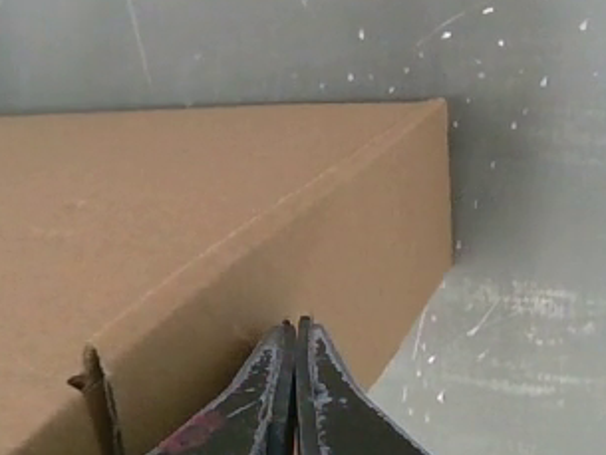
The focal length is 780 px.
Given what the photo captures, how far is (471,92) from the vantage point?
0.262 metres

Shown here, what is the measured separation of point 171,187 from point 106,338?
0.076 metres

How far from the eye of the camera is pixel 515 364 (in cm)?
27.1

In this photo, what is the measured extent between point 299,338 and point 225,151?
3.79 inches

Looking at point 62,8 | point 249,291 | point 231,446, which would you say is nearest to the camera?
point 231,446

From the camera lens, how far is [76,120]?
0.994 ft

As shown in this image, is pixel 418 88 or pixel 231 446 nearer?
pixel 231 446

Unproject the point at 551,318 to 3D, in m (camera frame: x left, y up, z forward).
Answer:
(-0.084, -0.031, 0.263)

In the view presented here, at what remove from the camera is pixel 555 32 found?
0.247 m

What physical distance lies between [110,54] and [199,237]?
19.6cm

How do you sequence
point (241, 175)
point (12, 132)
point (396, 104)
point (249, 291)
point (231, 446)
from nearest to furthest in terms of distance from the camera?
1. point (231, 446)
2. point (249, 291)
3. point (241, 175)
4. point (396, 104)
5. point (12, 132)

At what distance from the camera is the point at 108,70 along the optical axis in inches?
12.89

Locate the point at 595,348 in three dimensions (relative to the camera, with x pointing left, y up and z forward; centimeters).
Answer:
(-9.8, -4.1, 25.8)

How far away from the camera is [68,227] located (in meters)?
0.170

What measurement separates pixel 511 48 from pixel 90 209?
14.9 centimetres

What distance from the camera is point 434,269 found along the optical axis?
25.7 centimetres

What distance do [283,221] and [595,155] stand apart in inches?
5.27

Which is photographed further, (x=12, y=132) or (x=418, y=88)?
(x=12, y=132)

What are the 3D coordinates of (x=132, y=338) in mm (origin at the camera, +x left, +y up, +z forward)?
(26, -17, 118)

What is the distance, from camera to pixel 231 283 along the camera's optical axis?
0.462 feet

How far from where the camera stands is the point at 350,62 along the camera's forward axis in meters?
0.279

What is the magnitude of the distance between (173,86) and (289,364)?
21.4 centimetres

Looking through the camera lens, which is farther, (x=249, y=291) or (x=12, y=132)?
(x=12, y=132)
